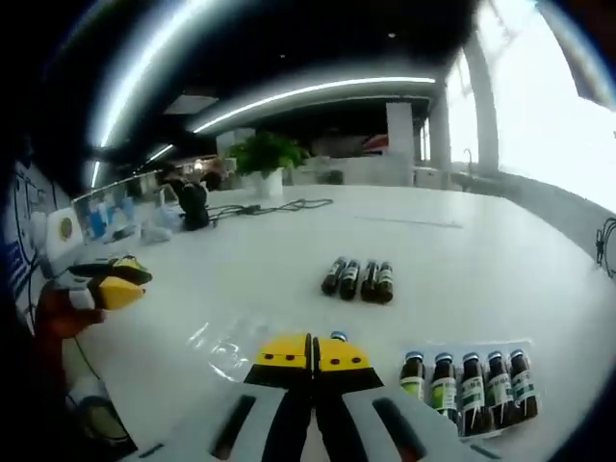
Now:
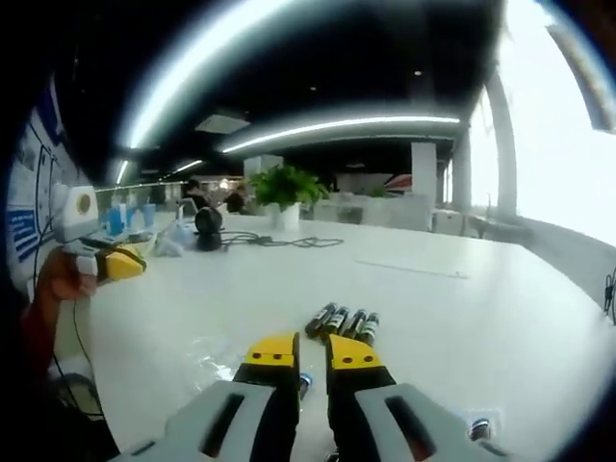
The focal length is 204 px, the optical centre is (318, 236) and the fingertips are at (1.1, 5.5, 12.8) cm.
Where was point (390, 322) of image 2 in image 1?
[403, 270]
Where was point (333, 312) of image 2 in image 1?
[345, 266]
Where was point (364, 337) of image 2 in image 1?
[383, 286]
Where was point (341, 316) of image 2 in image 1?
[354, 268]
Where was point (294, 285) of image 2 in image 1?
[295, 246]
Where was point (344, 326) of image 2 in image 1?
[360, 278]
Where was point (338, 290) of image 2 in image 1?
[341, 244]
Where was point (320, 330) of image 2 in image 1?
[337, 286]
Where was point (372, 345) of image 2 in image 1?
[392, 292]
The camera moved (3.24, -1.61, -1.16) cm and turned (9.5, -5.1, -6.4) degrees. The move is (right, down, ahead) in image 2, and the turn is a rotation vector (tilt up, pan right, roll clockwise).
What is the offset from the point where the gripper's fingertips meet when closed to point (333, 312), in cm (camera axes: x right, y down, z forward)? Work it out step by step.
Same point in image 1: (345, 266)
Lens distortion: small
With the camera's turn undone = (345, 266) rotated by (-9.5, 5.1, 6.4) degrees = (360, 307)
Shift in x = 360 - 333 = 27 px
Pixels from centre = 360 - 318 = 42 px
Depth = (focal length · move right - pixels from centre · move ahead) / shift = (204 · 3.24 - 42 · (-1.16)) / 27 = (660.96 - (-48.72)) / 27 = 709.68 / 27 = 26.3 cm
Right of the camera ≈ 2.1 cm
Down from the camera ≈ 10.3 cm
Offset = (right, down, depth) - fingertips = (2.1, 10.3, 26.3) - (1.1, 5.5, 12.8) = (1.0, 4.8, 13.5) cm
If I closed now, would that point be between the fingertips? no
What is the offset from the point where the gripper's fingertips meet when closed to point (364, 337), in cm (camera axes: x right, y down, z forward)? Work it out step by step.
Same point in image 1: (383, 286)
Lens distortion: significant, but it mostly cancels in the depth
With the camera's turn undone = (383, 286) rotated by (-9.5, 5.1, 6.4) degrees = (400, 335)
Shift in x = 400 - 364 = 36 px
Pixels from centre = 400 - 318 = 82 px
Depth = (focal length · move right - pixels from centre · move ahead) / shift = (204 · 3.24 - 82 · (-1.16)) / 36 = (660.96 - (-95.12)) / 36 = 756.08 / 36 = 21.0 cm
Right of the camera ≈ 5.3 cm
Down from the camera ≈ 11.6 cm
Offset = (right, down, depth) - fingertips = (5.3, 11.6, 21.0) - (1.1, 5.5, 12.8) = (4.2, 6.1, 8.2) cm
If I closed now, would that point be between the fingertips? no
